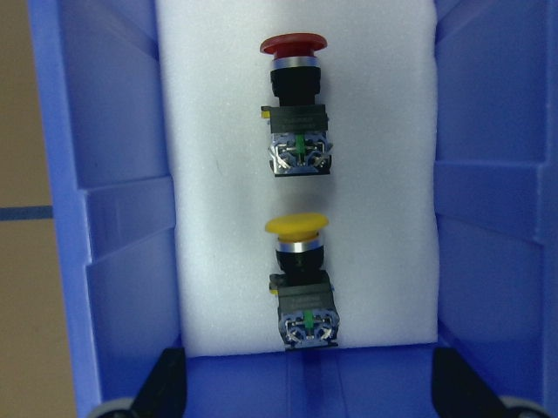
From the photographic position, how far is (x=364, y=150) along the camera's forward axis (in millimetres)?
256

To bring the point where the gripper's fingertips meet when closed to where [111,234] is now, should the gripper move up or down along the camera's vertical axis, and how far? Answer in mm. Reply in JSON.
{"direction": "up", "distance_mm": 47}

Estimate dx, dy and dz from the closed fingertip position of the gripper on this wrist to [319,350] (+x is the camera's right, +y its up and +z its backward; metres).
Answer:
(0.013, -0.037, -0.112)

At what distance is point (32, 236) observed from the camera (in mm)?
299

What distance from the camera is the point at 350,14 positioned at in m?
0.246

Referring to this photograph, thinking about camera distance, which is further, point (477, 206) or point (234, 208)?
point (234, 208)

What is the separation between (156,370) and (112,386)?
0.226 ft

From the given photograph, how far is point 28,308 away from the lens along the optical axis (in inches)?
12.05

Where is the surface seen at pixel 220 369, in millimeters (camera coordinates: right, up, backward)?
(-39, -102, -259)

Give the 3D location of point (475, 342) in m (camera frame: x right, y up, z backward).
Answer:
(0.103, -0.070, -0.215)

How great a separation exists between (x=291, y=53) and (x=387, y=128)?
0.252 ft

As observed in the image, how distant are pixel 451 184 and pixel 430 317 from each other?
0.091 metres

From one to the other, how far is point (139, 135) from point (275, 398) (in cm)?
16.5

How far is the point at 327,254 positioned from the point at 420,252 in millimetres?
60

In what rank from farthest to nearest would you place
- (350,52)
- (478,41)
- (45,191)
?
(45,191)
(350,52)
(478,41)

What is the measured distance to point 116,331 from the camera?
0.605 feet

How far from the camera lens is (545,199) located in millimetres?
151

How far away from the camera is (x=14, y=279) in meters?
0.304

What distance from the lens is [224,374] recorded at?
254mm

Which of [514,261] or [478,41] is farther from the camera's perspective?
[478,41]

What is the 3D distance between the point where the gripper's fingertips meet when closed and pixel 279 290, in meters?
0.078

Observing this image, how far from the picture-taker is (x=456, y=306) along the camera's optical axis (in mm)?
238

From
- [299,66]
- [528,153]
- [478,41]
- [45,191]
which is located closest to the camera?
[528,153]

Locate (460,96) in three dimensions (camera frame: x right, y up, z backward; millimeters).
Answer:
(97, 62, -218)

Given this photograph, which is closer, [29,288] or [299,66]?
[299,66]

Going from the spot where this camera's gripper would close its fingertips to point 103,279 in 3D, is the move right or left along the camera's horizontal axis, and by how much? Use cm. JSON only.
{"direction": "left", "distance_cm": 8.9}

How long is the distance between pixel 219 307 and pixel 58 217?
135mm
